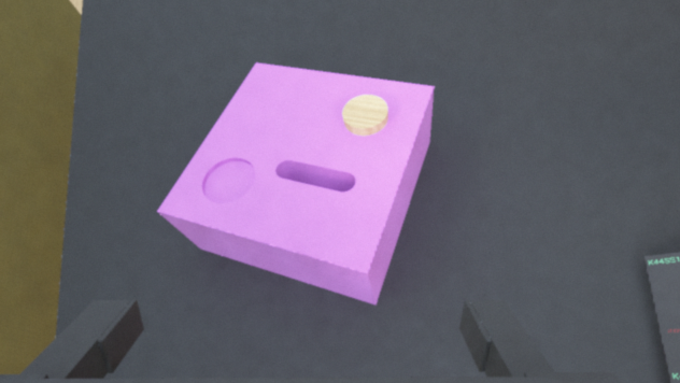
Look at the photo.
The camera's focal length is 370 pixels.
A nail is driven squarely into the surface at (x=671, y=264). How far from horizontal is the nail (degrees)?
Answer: 53°.
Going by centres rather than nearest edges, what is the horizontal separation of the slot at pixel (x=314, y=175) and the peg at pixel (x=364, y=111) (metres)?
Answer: 0.064 metres.
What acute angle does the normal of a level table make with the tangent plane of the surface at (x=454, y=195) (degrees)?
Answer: 90°.
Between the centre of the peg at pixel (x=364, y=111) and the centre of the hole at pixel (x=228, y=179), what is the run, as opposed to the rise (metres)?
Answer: 0.117 metres.
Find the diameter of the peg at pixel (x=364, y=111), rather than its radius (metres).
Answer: 0.035 metres.
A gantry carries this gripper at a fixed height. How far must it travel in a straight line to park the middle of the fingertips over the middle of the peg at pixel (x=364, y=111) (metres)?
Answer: 0.180 metres.
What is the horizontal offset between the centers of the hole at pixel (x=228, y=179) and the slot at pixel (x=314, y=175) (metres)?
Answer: 0.067 metres.
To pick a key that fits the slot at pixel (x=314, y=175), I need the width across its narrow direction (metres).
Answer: 0.017 metres.
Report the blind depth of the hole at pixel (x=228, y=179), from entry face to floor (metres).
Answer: 0.004 metres.
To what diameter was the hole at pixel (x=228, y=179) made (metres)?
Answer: 0.042 metres.
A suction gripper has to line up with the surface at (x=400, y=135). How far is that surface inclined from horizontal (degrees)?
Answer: 0°.
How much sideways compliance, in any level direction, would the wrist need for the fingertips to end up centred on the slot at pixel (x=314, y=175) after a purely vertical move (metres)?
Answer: 0.130 metres.
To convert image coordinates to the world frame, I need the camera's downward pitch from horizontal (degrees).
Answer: 55°.
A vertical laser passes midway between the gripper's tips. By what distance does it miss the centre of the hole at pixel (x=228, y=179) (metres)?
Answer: 0.159 metres.
